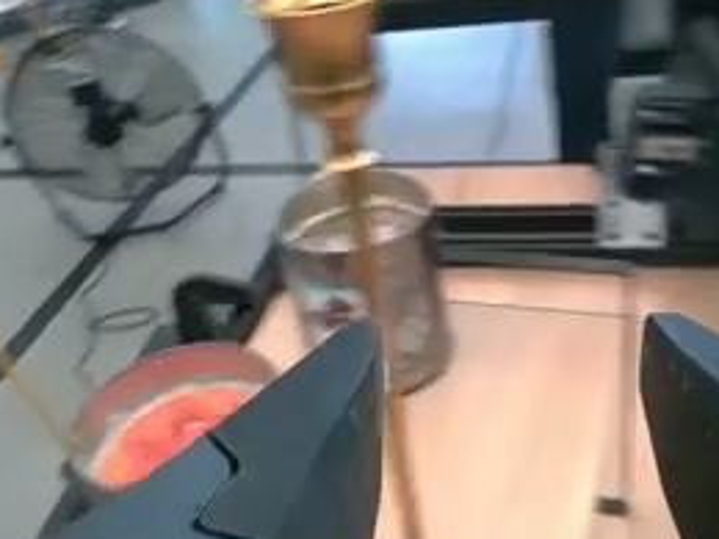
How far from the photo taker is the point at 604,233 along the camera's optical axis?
766 mm

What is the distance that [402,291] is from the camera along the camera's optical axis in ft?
1.364

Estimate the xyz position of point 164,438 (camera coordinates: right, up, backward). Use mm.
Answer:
(-72, -62, -348)

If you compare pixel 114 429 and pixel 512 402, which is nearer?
pixel 114 429

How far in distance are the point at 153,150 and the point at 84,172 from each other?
216mm

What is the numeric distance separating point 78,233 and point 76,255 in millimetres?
135

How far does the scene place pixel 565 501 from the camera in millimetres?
377

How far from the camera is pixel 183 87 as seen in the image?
2.726 meters

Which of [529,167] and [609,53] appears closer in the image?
[529,167]

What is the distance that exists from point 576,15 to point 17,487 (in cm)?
153.3

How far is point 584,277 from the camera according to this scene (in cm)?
74.8

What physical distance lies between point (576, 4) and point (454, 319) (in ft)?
2.165

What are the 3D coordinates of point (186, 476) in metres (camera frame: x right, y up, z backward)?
(-0.013, -0.015, -0.070)

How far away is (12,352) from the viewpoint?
93.73 inches

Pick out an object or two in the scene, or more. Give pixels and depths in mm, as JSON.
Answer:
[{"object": "gold candle stick holder", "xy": [330, 42], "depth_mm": 202}]

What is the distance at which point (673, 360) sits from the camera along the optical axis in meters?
0.094

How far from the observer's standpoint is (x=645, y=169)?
419 millimetres

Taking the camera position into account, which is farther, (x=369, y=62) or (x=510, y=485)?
(x=510, y=485)
